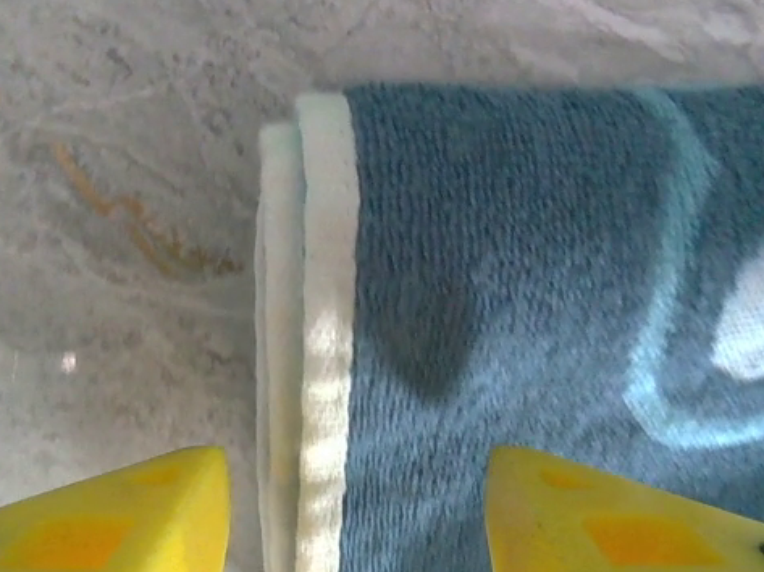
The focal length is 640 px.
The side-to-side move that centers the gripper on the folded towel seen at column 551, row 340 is 29 mm to the right.
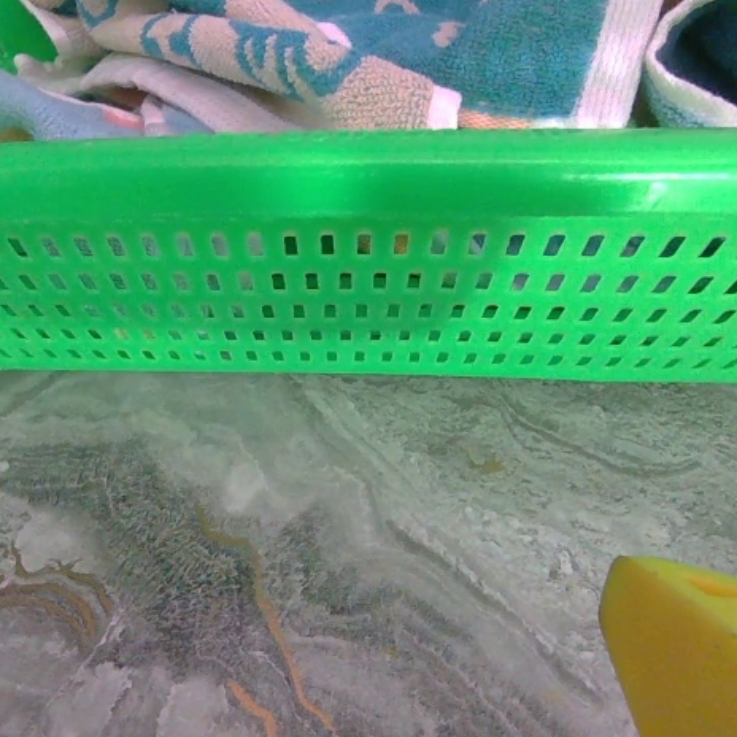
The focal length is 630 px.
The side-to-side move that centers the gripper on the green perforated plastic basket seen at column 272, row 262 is 3 mm to the left.
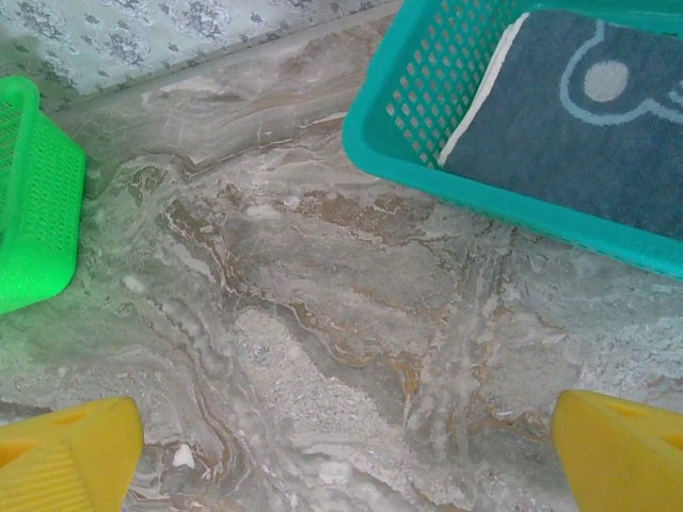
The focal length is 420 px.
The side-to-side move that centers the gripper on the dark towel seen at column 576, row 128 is 150 mm to the right.
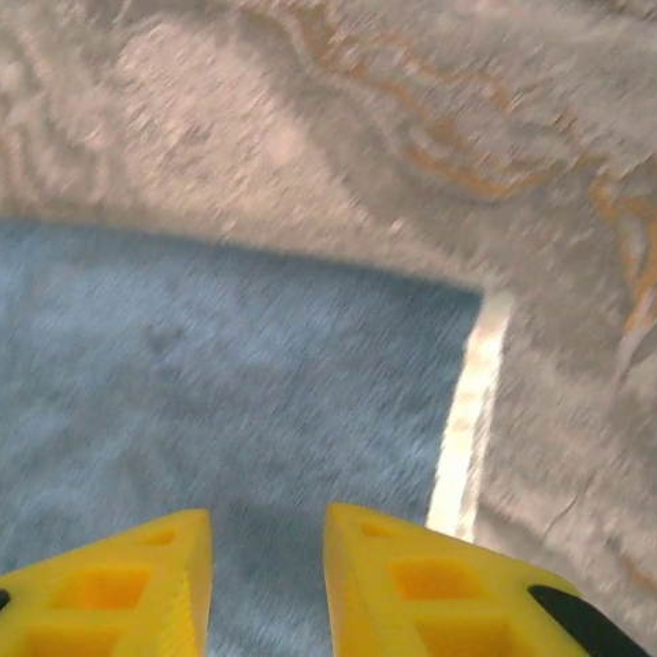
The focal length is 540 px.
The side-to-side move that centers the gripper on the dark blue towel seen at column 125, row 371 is 43 mm to the left.
